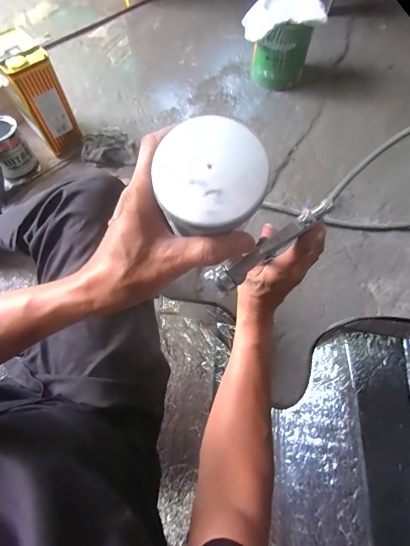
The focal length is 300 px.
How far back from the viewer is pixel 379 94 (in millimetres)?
907

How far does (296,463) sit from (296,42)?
1.020 meters

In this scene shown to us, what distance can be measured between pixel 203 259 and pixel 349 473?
488 millimetres

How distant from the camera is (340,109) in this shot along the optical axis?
35.27 inches

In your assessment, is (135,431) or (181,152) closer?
(181,152)

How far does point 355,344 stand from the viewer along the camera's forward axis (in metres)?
0.582

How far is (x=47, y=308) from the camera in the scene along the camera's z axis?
0.233 metres

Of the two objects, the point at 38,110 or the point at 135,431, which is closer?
the point at 135,431

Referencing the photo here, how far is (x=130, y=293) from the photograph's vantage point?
0.755 ft

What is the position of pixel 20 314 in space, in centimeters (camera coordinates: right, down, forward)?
(-14.8, 3.3, 23.6)

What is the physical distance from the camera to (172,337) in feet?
2.002

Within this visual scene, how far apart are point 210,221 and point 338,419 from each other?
49.6 centimetres

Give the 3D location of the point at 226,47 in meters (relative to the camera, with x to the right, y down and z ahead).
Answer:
(0.078, -0.815, 1.032)

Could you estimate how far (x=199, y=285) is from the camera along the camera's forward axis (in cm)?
67.7

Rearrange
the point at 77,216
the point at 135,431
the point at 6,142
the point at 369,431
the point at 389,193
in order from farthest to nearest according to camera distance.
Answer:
the point at 389,193, the point at 6,142, the point at 369,431, the point at 135,431, the point at 77,216

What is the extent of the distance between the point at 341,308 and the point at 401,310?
0.117 meters

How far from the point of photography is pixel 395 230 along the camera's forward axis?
0.721 metres

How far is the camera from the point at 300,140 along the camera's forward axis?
850mm

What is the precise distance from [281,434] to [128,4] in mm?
1573

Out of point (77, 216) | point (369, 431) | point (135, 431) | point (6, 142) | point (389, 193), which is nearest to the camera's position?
point (77, 216)

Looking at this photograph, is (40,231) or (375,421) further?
(375,421)

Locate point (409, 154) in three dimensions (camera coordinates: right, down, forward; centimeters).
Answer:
(53.0, -30.9, 77.8)

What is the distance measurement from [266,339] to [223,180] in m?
0.274
